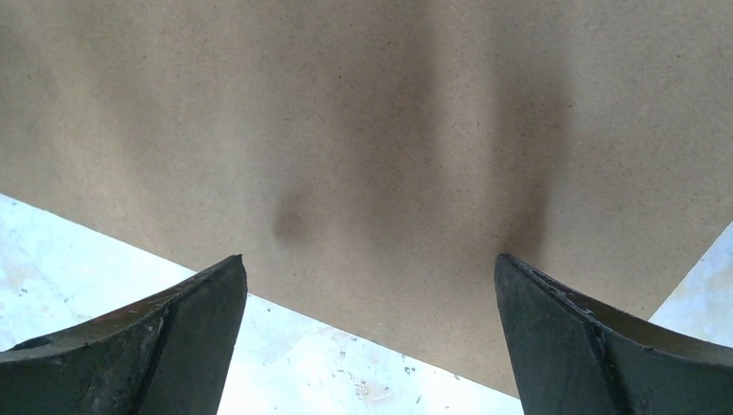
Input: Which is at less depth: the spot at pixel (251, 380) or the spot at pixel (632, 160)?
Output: Comparing how far the spot at pixel (251, 380) and the spot at pixel (632, 160) are from the camera, the nearer is the spot at pixel (632, 160).
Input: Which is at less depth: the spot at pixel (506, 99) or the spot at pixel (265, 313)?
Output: Comparing how far the spot at pixel (506, 99) and the spot at pixel (265, 313) are from the camera, the nearer is the spot at pixel (506, 99).
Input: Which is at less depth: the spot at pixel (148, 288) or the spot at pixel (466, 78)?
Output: Comparing how far the spot at pixel (148, 288) and the spot at pixel (466, 78) are from the camera, the nearer is the spot at pixel (466, 78).
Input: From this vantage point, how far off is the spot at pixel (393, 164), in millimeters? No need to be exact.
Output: The distance from the camera to the spot at pixel (393, 164) is 144 millimetres.
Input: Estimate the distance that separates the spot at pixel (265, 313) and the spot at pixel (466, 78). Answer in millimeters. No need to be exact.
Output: The Euclidean distance from the spot at pixel (265, 313) to the spot at pixel (466, 78) measures 128 millimetres.
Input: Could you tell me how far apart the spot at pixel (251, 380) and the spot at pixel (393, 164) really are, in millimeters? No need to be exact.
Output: The distance of the spot at pixel (251, 380) from the spot at pixel (393, 164) is about 132 millimetres.
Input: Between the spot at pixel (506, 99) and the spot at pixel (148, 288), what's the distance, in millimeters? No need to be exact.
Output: The actual distance between the spot at pixel (506, 99) and the spot at pixel (148, 288) is close to 171 millimetres.
